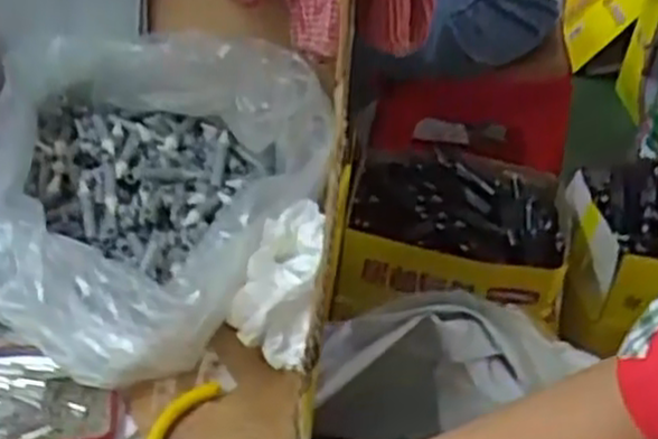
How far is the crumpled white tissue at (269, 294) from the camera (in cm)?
54.6
